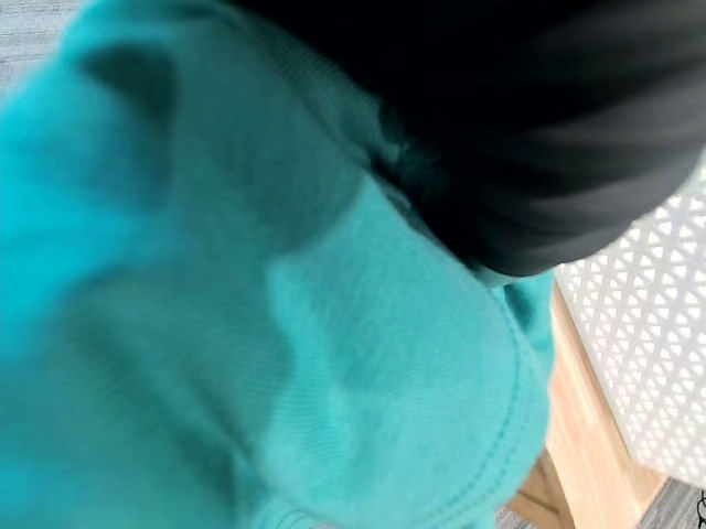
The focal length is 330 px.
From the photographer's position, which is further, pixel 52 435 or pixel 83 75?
pixel 83 75

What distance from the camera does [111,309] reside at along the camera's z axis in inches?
1.88

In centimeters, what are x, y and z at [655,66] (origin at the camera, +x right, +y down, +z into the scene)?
(4.5, -3.2, 5.0)

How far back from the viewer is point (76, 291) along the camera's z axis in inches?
1.80

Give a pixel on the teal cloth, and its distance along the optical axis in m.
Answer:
(276, 330), 0.055 m

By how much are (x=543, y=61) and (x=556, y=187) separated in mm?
24

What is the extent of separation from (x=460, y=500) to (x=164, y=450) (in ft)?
0.206

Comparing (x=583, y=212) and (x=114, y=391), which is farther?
(x=583, y=212)

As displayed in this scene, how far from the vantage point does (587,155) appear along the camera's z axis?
62 millimetres

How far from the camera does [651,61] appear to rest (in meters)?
0.050

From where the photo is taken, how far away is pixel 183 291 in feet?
0.168

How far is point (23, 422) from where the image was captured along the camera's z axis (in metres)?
0.041

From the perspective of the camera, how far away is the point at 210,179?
0.056 meters

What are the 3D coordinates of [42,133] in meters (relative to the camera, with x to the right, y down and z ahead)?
(-0.052, -0.023, 0.054)

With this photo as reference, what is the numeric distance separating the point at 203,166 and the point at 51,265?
26mm

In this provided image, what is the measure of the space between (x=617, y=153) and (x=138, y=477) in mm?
93

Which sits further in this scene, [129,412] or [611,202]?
[611,202]

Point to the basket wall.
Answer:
(652, 364)

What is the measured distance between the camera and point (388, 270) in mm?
63
